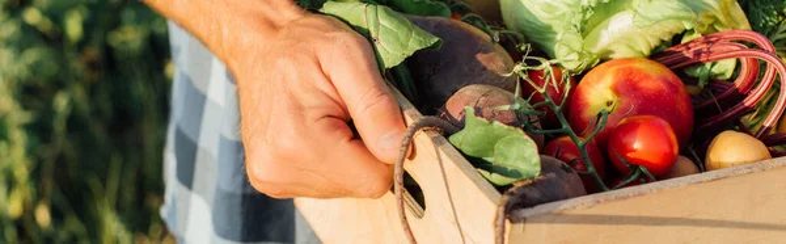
> For this image, determine the depth of the yellow potato at (734, 150). [inches] Roughly is fine. Say it as you would aloud.
thirty-five inches
> I want to know how far the root vegetable at (456, 62) is from the leafy green at (497, 150). [inches] Roughly is fine. Say it as you would aloud.
seven inches
> The leafy green at (497, 150) is how far from the camera? [inches] Roughly is fine. Say it as you would aloud.
thirty-two inches
> What's the straight distance from the yellow potato at (734, 150) over to the vegetable in crate at (630, 97)? [inches] Roughly is fine. Say it as you would aloud.
four inches
